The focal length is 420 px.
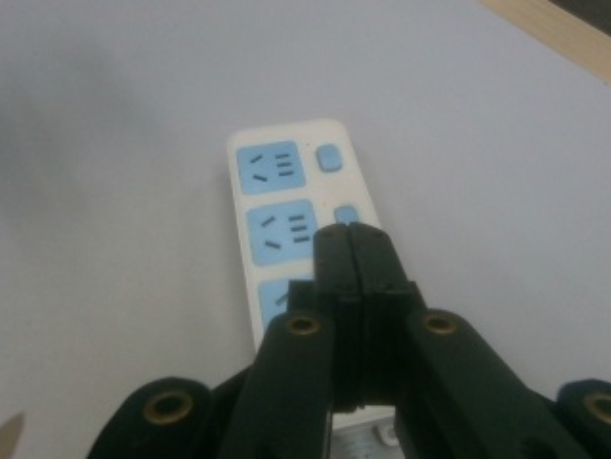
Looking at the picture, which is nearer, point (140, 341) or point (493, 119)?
point (140, 341)

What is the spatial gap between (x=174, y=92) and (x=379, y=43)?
0.537 feet

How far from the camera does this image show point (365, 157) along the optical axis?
0.270 metres

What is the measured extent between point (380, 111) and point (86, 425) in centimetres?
25.1

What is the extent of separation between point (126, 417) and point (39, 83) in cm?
32.2

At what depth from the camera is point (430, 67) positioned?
0.316m

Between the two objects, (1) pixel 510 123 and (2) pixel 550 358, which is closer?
(2) pixel 550 358

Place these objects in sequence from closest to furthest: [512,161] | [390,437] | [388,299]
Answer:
1. [388,299]
2. [390,437]
3. [512,161]

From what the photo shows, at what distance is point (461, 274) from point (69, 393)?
206 mm

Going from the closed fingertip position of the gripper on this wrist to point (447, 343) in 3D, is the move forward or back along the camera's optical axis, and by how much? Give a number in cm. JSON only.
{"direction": "back", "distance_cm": 4.6}

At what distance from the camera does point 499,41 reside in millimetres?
335

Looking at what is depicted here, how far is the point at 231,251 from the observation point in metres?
0.233

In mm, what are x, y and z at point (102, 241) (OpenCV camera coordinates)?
(-114, 7, 234)

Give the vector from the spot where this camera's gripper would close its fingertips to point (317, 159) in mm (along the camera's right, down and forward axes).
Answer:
(-3, -45, 117)

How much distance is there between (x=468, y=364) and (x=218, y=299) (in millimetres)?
173

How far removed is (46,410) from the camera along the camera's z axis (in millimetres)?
190

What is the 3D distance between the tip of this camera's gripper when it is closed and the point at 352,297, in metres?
0.035

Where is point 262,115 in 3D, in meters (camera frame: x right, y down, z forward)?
(-0.029, -0.078, 0.287)

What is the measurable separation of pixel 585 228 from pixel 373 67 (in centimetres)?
18.2

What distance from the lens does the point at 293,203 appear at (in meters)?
0.214

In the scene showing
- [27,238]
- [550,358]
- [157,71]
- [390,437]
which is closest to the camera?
[390,437]

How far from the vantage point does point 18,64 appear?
1.006 feet

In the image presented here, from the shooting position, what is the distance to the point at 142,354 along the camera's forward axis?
0.668 feet

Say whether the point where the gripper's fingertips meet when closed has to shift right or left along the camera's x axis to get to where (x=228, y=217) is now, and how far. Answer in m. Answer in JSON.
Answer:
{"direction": "left", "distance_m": 0.055}

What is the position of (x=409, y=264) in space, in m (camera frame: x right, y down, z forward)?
(0.058, 0.020, 0.231)

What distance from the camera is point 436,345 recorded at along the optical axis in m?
0.066
